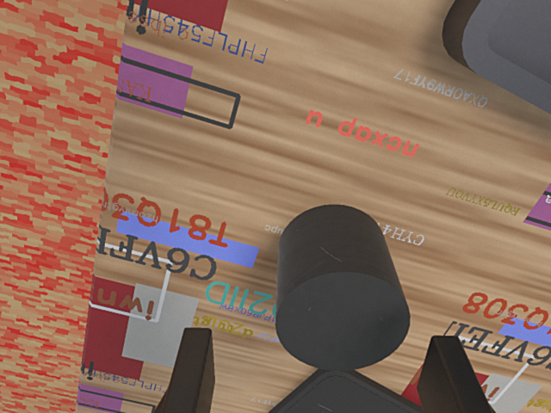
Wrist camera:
With the cylinder at pixel [338, 291] as zero, what's the depth of point [64, 257] in cm? Format: JSON
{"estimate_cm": 107.7}

checking depth order, point [277, 181] or point [47, 15] nearer the camera? Format: JSON
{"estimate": "point [277, 181]"}

In this picture, how far from the camera is point [542, 313] in cm? Format: JSON
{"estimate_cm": 20.9}

How far is point [139, 343] from me, looking through this camera in cm? Format: JSON
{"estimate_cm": 22.7}

the depth at point [303, 28] in cm? Format: JSON
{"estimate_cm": 14.9}

Work out how far point [539, 195] is from the camera's viewpoint. (Unit: cm) Format: JSON
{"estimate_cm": 17.8}

Now find how far the cylinder at pixel [338, 291] is from point [542, 313]. (Unit: cm) Format: JSON
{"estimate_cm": 12.6}

What's the distance between point [303, 28] and point [277, 181] in cm? Format: JSON
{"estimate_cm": 5.9}

